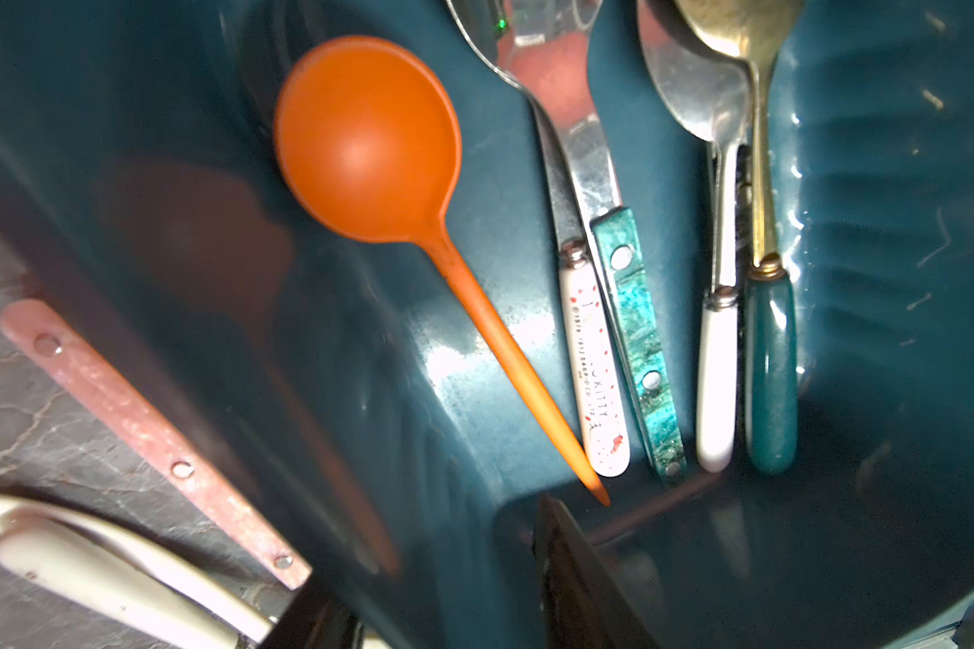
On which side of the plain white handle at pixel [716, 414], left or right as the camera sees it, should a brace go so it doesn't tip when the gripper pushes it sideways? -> right
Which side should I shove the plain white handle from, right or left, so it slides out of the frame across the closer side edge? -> left
